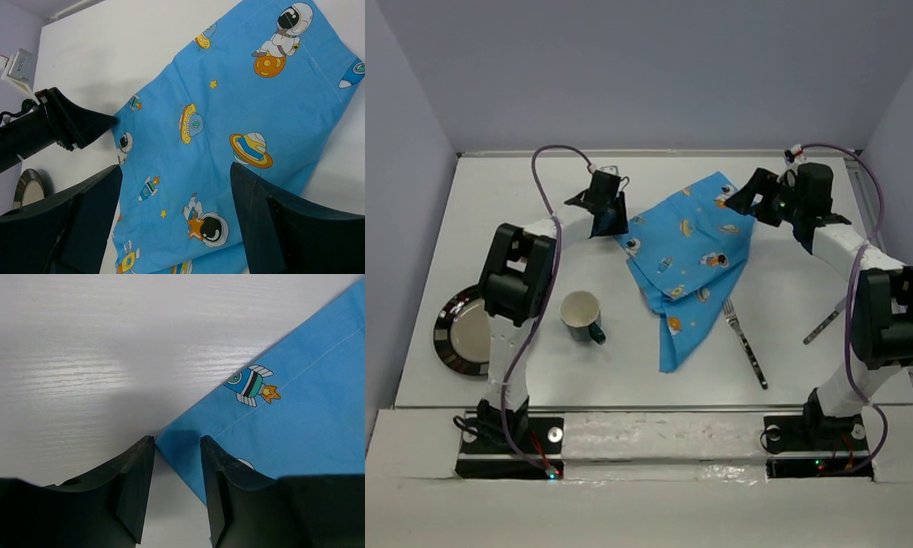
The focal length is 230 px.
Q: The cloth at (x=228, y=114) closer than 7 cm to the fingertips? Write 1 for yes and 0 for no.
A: 0
